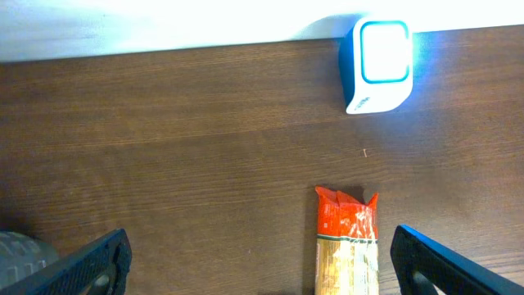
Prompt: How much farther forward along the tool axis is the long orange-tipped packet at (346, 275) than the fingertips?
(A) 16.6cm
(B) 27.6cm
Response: (A) 16.6cm

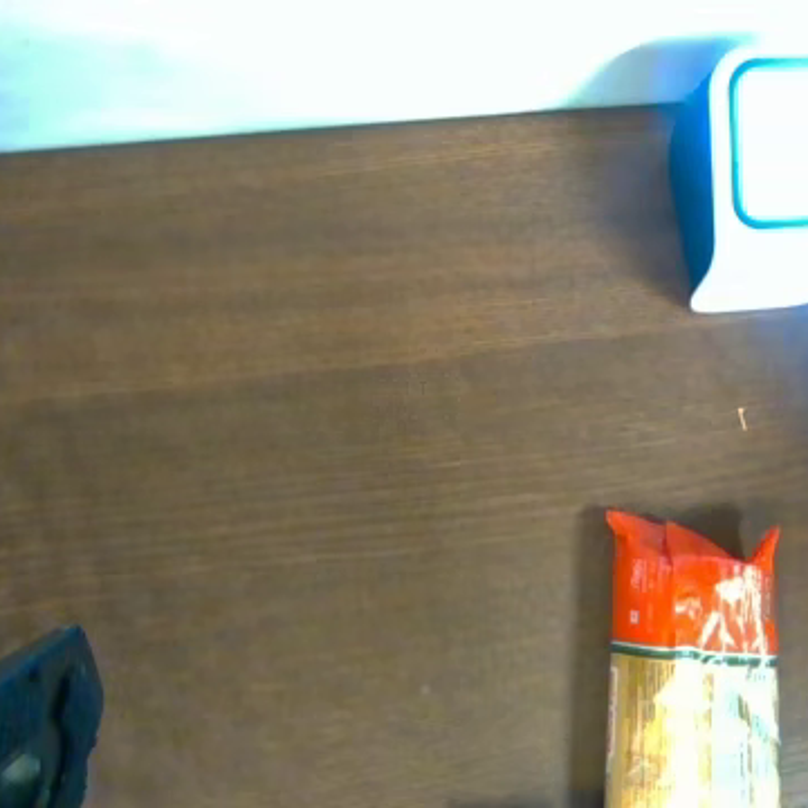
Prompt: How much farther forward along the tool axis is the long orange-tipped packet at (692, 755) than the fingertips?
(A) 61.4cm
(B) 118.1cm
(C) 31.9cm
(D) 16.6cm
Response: (D) 16.6cm

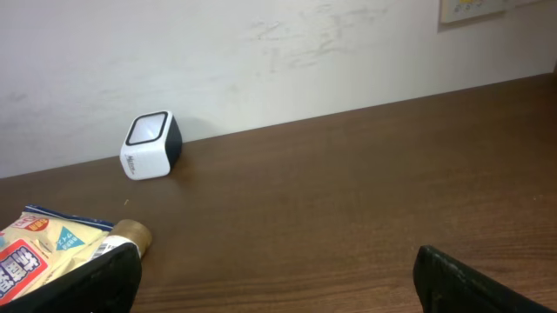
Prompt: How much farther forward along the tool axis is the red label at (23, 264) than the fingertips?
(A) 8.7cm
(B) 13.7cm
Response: (B) 13.7cm

